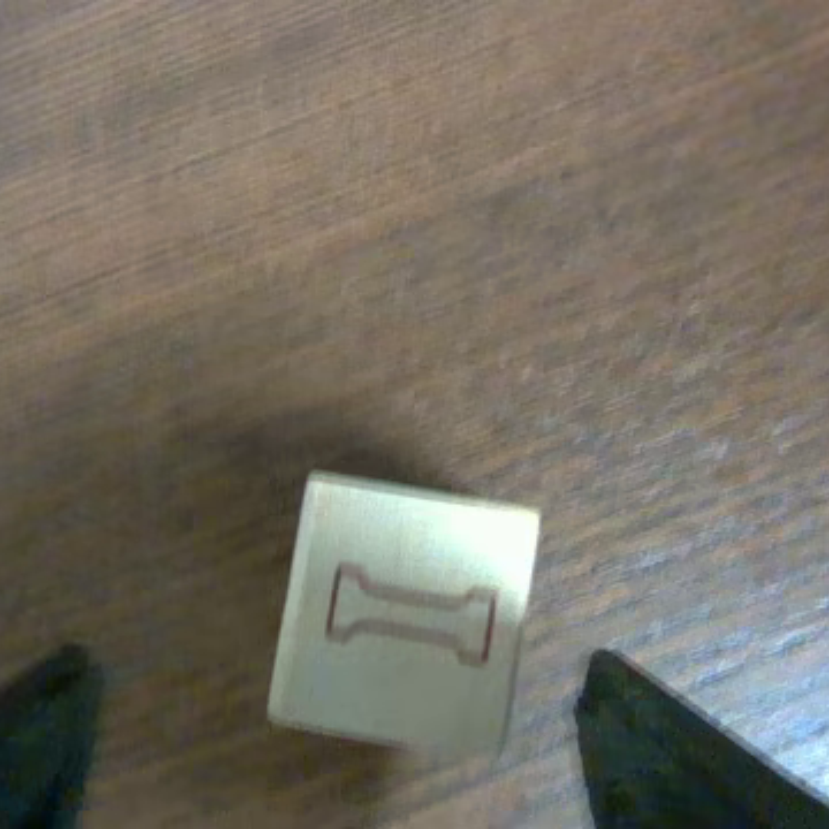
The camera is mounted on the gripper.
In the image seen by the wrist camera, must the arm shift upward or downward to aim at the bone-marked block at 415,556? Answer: Up.
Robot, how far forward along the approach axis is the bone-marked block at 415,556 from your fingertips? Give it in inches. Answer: 0.2 inches.
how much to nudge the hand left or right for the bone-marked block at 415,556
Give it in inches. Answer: Right: 0.4 inches.
